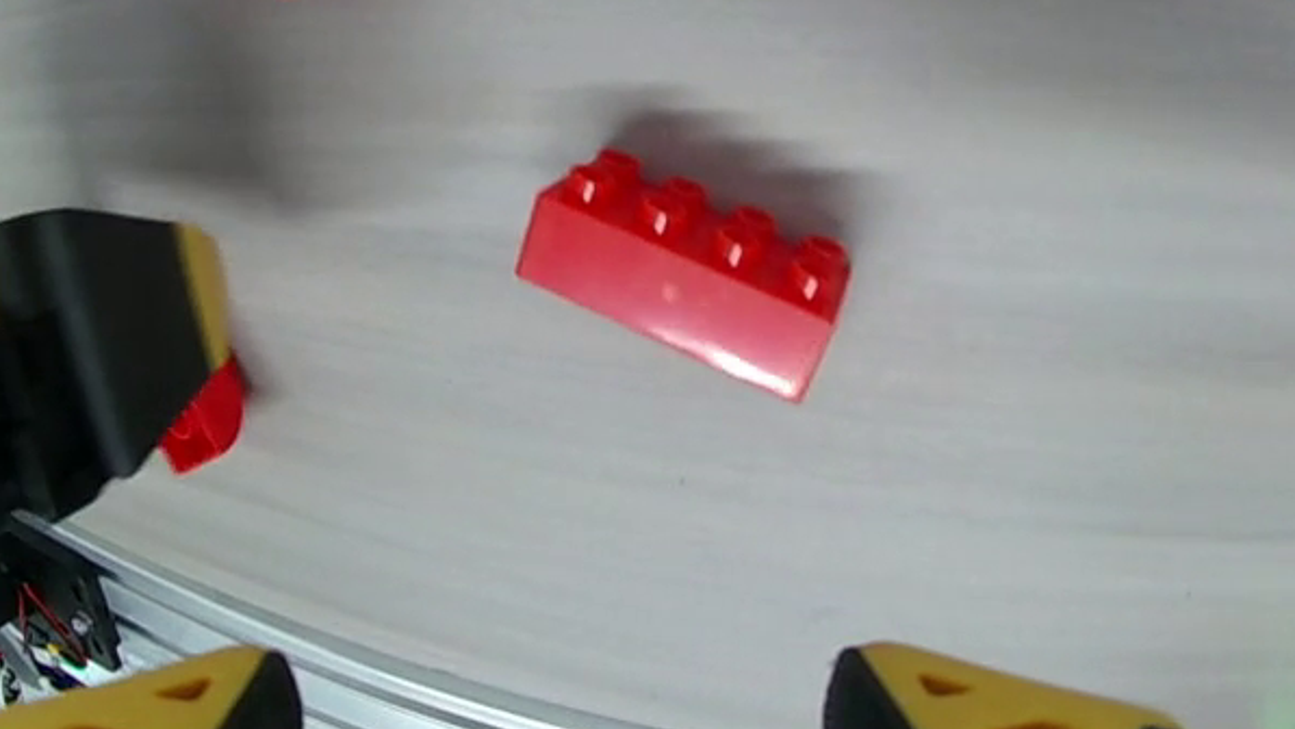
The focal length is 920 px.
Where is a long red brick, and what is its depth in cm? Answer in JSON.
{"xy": [682, 274], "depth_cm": 17.2}
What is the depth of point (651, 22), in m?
0.192
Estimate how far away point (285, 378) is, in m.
0.267
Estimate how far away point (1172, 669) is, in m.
0.180
